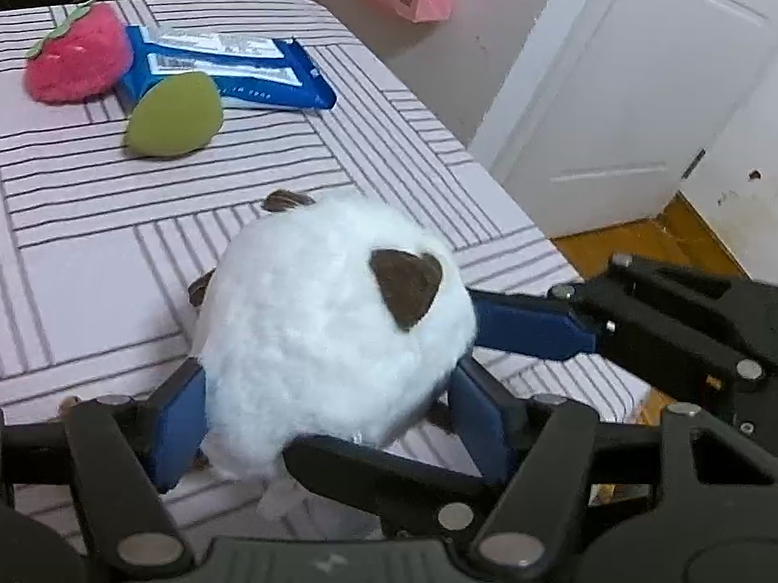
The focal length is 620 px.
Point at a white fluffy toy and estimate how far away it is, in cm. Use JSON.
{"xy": [336, 319], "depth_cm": 14.2}
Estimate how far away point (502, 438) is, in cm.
11.1
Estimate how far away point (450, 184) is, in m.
0.372
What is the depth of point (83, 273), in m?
0.247
